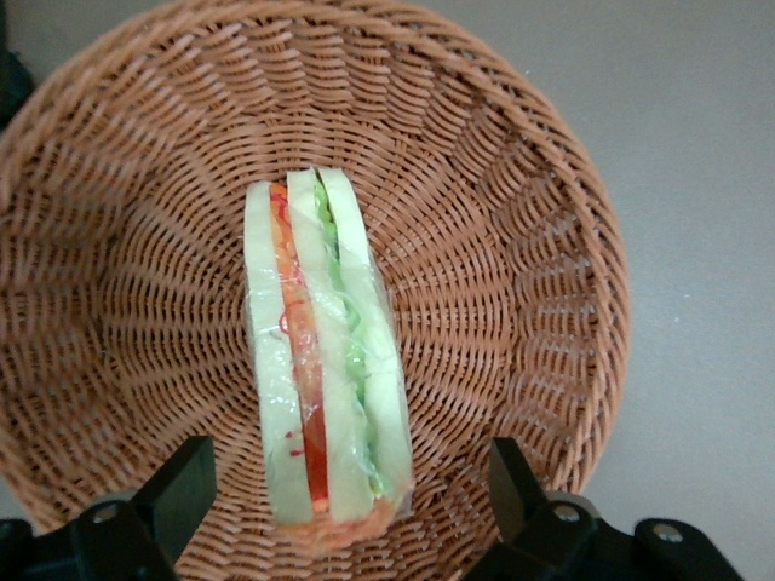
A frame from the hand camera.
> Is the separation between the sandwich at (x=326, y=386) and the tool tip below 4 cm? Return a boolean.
True
